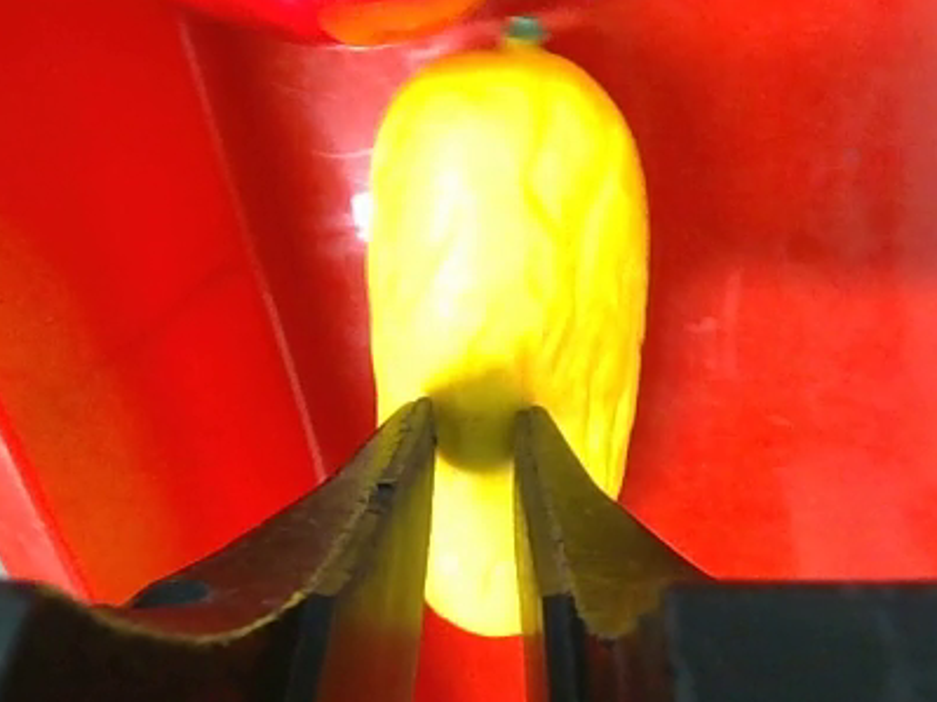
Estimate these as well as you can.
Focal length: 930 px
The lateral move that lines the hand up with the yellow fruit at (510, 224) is 0.6 cm to the right.
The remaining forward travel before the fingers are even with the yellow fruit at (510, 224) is 1.6 cm.
